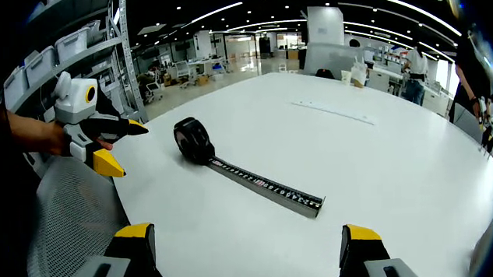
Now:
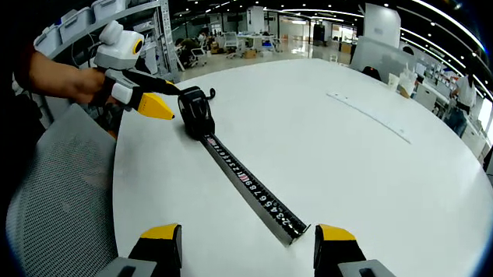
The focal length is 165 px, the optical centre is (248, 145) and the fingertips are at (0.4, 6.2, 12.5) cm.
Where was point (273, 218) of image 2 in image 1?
[297, 202]
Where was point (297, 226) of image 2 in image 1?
[315, 202]
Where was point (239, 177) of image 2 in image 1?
[256, 183]
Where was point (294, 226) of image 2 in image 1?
[314, 202]
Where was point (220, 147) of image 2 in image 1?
[227, 166]
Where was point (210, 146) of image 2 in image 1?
[218, 167]
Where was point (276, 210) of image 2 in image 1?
[295, 197]
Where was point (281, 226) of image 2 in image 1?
[305, 205]
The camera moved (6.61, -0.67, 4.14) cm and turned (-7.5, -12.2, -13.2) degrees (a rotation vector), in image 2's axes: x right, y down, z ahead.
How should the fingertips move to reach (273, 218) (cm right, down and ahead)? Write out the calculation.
In image 1: (297, 202)
Lens distortion: small
With the camera's turn undone = (297, 202) rotated by (7.5, 12.2, 13.2) degrees = (322, 196)
Shift in x = 322 - 273 = 49 px
Pixels from centre = 322 - 248 = 74 px
Depth = (focal length × move right - pixels from centre × move ahead) / shift = (165 × 6.61 - 74 × 4.14) / 49 = (1090.65 - 306.36) / 49 = 784.29 / 49 = 16.0 cm
Right of the camera ≈ 2.7 cm
Down from the camera ≈ 7.7 cm
Offset = (right, down, depth) - fingertips = (2.7, 7.7, 16.0) - (0.4, 6.2, 12.5) = (2.3, 1.5, 3.5) cm
Between the fingers? no
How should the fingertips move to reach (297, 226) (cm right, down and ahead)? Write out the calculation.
In image 1: (315, 202)
Lens distortion: significant, but it mostly cancels in the depth
With the camera's turn undone = (315, 202) rotated by (7.5, 12.2, 13.2) degrees = (342, 202)
Shift in x = 342 - 297 = 45 px
Pixels from centre = 342 - 248 = 94 px
Depth = (focal length × move right - pixels from centre × move ahead) / shift = (165 × 6.61 - 94 × 4.14) / 45 = (1090.65 - 389.16) / 45 = 701.49 / 45 = 15.6 cm
Right of the camera ≈ 5.2 cm
Down from the camera ≈ 8.8 cm
Offset = (right, down, depth) - fingertips = (5.2, 8.8, 15.6) - (0.4, 6.2, 12.5) = (4.8, 2.6, 3.1) cm
Between the fingers? no
